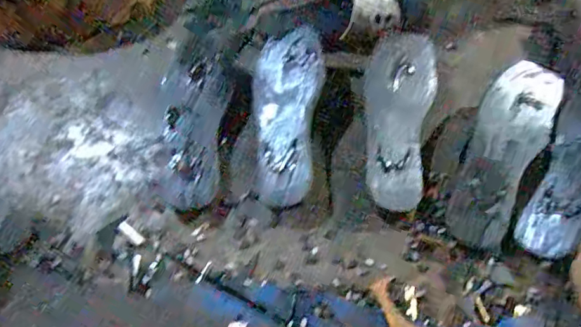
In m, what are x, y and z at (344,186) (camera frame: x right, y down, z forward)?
(0.066, 0.029, 0.617)

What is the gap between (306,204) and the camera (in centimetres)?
61.1

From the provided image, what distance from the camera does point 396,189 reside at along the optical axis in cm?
61.4

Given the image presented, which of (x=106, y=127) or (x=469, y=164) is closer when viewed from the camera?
(x=469, y=164)

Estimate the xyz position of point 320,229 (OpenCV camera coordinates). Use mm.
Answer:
(36, 80, 602)

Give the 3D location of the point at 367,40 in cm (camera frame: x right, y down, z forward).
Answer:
(10.9, -17.5, 70.6)

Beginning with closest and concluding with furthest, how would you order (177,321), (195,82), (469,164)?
(177,321) < (469,164) < (195,82)

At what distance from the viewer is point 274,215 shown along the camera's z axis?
61.4 cm

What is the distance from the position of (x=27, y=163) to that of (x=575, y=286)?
688mm

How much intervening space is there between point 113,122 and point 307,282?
36.5 centimetres

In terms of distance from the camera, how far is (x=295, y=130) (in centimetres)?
63.7

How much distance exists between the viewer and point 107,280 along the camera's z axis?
0.584 meters

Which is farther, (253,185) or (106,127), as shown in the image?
(106,127)

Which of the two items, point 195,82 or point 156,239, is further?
point 195,82

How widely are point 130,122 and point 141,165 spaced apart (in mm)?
80

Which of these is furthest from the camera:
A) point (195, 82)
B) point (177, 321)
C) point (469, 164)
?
point (195, 82)

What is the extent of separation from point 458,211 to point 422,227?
0.152 ft

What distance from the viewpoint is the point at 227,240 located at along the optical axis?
0.607 m

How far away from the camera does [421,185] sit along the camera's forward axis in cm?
61.2

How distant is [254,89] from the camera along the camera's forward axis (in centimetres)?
67.4

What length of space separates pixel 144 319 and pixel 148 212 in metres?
0.139

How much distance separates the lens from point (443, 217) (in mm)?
598

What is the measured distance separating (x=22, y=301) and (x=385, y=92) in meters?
0.504
